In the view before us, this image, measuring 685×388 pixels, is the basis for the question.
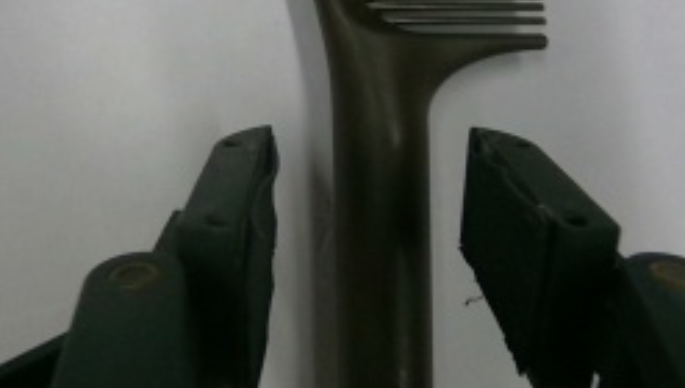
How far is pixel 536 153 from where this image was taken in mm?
90

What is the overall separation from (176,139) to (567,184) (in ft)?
0.24

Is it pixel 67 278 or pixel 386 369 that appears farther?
pixel 67 278

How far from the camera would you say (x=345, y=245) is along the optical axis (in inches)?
3.86

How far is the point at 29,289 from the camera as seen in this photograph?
120 mm

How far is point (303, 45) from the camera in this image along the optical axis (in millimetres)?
121

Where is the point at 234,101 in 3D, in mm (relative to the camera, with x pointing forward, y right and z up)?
(121, -22, 19)

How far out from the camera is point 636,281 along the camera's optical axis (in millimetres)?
68

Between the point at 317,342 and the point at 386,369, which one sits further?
the point at 317,342

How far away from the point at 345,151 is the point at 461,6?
0.128 ft

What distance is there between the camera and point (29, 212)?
0.12m

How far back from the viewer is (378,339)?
9.7 centimetres

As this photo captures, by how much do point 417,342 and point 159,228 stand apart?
0.06m

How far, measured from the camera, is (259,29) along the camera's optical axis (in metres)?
0.12

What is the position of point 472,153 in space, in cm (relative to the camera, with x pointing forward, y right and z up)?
(9.6, 2.1, 0.7)

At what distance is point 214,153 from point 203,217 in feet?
0.07

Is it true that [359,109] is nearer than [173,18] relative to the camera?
Yes

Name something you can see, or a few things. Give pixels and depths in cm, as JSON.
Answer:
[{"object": "dark comb", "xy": [386, 225], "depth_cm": 9.6}]
